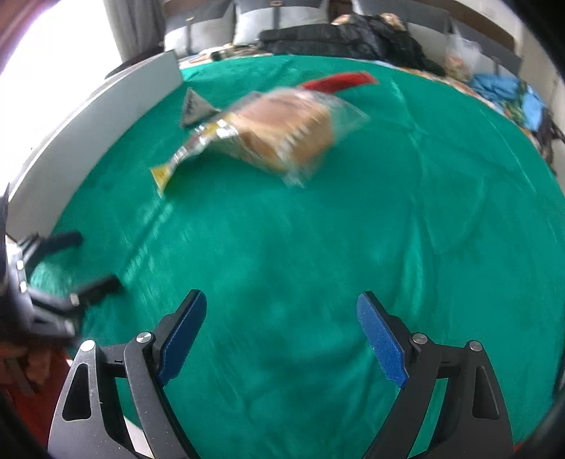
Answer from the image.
The camera is separated from the spot at [367, 327] by 96 millimeters.
In camera coordinates, the spot at [391, 206] has a depth of 165 millimeters.
The spot at [176, 316] is at a depth of 88 millimeters.
When the spot at [149, 145] and the spot at [245, 221] are compared by distance to the camera, the closer is the spot at [245, 221].
As the crow flies, the spot at [245, 221] to the spot at [157, 158] is 170 millimeters.
The spot at [231, 126] is at a depth of 177 millimeters.
